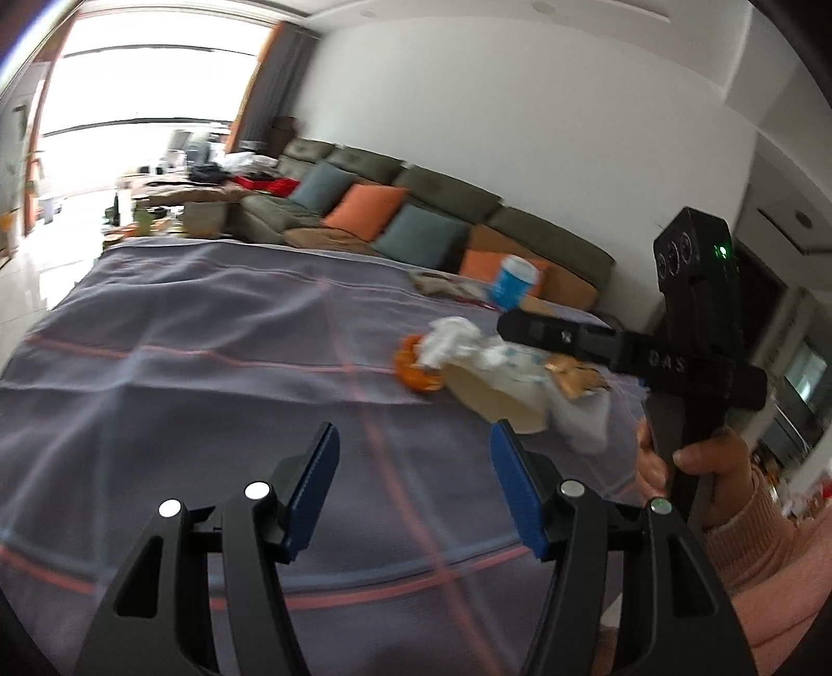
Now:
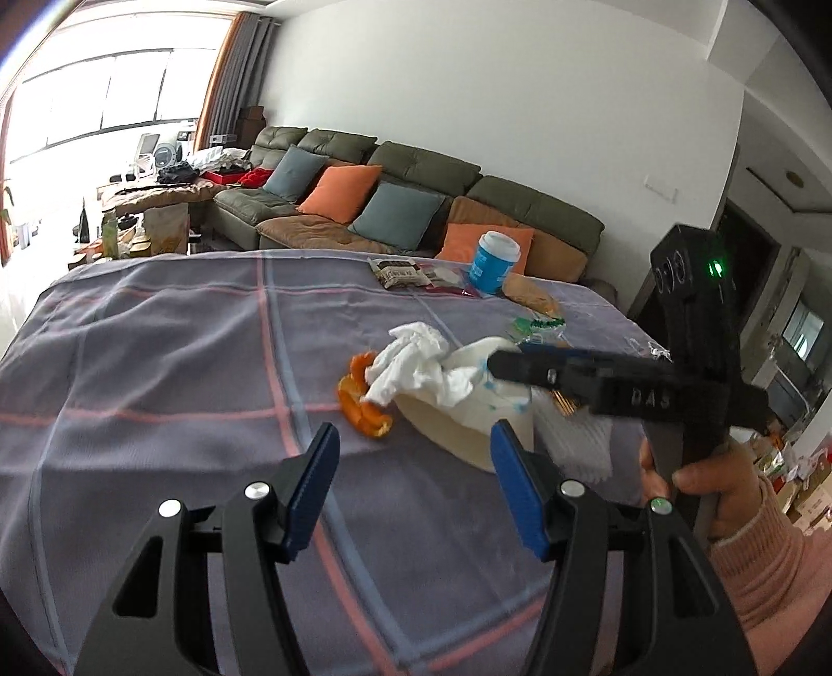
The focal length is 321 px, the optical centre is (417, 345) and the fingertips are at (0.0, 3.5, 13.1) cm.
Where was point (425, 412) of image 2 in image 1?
[464, 379]
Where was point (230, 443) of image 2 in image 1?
[308, 386]
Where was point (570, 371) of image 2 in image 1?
[585, 333]
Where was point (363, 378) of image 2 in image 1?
[412, 352]
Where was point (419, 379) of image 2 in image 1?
[464, 349]
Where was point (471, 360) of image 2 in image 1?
[500, 344]
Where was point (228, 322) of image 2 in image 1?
[299, 301]
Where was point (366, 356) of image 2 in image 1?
[415, 336]
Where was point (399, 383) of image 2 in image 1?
[449, 350]
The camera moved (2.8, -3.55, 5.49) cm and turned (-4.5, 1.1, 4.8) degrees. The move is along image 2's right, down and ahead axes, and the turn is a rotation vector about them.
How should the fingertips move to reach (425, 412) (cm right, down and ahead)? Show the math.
In image 1: (464, 379)
Lens distortion: small
With the camera's turn undone = (464, 379) rotated by (4.5, -1.1, -4.8) degrees = (459, 350)
Disparity in y = 350 − 412 = -62 px
Pixels from centre = 350 − 345 = 5 px
Depth = (focal length × move down − pixels from centre × move ahead) / disparity = (321 × (-3.55) − 5 × 5.49) / (-62) = (-1139.55 − 27.45) / (-62) = -1167 / (-62) = 18.8 cm
Right of the camera = (x − centre x) × depth / focal length = (425 − 417) × 18.8 / 321 = 0.5 cm
Down from the camera = (y − centre y) × depth / focal length = (412 − 345) × 18.8 / 321 = 3.9 cm
Offset = (right, down, depth) − fingertips = (0.5, 3.9, 18.8) − (0.0, 3.5, 13.1) = (0.5, 0.4, 5.7) cm
Would closing now pinch that exact spot? no
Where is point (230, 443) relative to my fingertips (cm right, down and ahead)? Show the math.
In image 1: (308, 386)
Lens distortion: too large to triangulate
Estimated depth ≈ 14.4 cm
Right of the camera ≈ -10.0 cm
Down from the camera ≈ 5.2 cm
Offset = (right, down, depth) − fingertips = (-10.0, 5.2, 14.4) − (0.0, 3.5, 13.1) = (-10.0, 1.7, 1.3) cm
Would closing now pinch that exact spot? no
